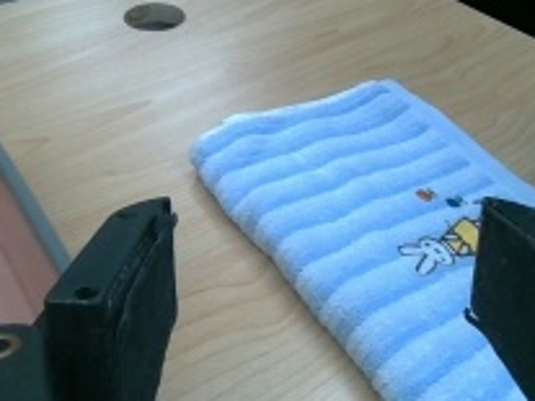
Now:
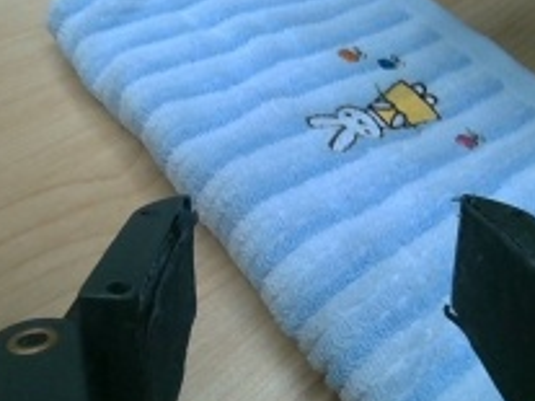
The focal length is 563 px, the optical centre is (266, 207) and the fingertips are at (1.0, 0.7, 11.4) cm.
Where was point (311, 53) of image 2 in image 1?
[396, 192]
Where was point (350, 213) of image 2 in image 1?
[436, 323]
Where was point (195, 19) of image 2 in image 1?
[305, 161]
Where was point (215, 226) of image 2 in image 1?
[335, 328]
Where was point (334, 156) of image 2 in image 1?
[421, 278]
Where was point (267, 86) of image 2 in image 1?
[366, 220]
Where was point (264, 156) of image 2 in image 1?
[372, 277]
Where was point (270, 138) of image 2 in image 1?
[373, 263]
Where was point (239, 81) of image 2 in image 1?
[344, 214]
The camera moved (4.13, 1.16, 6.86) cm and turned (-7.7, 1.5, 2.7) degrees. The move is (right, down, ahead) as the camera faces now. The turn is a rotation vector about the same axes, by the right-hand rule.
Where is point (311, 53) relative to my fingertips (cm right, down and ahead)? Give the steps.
Same point in image 1: (396, 192)
Lens distortion: small
Without the rotation = (396, 192) rotated by (7.7, -1.5, -2.7) degrees = (380, 110)
Shift in x = 380 - 311 = 69 px
Pixels from centre = 380 - 266 = 114 px
Depth = (focal length * move right - pixels from centre * move ahead) / shift = (563 * 4.13 - 114 * 6.86) / 69 = (2325.19 - 782.04) / 69 = 1543.15 / 69 = 22.4 cm
Right of the camera = (x - centre x) * depth / focal length = (311 - 266) * 22.4 / 563 = 1.8 cm
Down from the camera = (y - centre y) * depth / focal length = (53 - 207) * 22.4 / 563 = -6.1 cm
Offset = (right, down, depth) - fingertips = (1.8, -6.1, 22.4) - (1.0, 0.7, 11.4) = (0.8, -6.8, 11.0) cm
Would closing now pinch that exact spot? no
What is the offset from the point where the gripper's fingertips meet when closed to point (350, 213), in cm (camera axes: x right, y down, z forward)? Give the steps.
Same point in image 1: (436, 323)
Lens distortion: small
Without the rotation = (436, 323) rotated by (7.7, -1.5, -2.7) degrees = (421, 238)
Shift in x = 421 - 350 = 71 px
Pixels from centre = 421 - 266 = 155 px
Depth = (focal length * move right - pixels from centre * move ahead) / shift = (563 * 4.13 - 155 * 6.86) / 71 = (2325.19 - 1063.3) / 71 = 1261.89 / 71 = 17.8 cm
Right of the camera = (x - centre x) * depth / focal length = (350 - 266) * 17.8 / 563 = 2.7 cm
Down from the camera = (y - centre y) * depth / focal length = (213 - 207) * 17.8 / 563 = 0.2 cm
Offset = (right, down, depth) - fingertips = (2.7, 0.2, 17.8) - (1.0, 0.7, 11.4) = (1.7, -0.5, 6.4) cm
Would closing now pinch that exact spot? no
